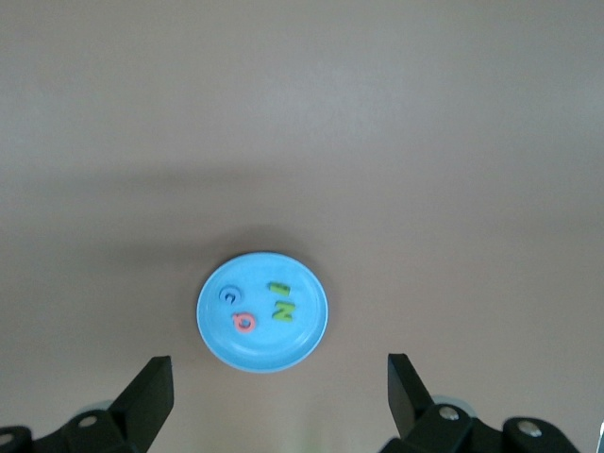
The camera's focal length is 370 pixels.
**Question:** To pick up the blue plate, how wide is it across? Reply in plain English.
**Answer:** The width across the blue plate works out to 19.6 cm.

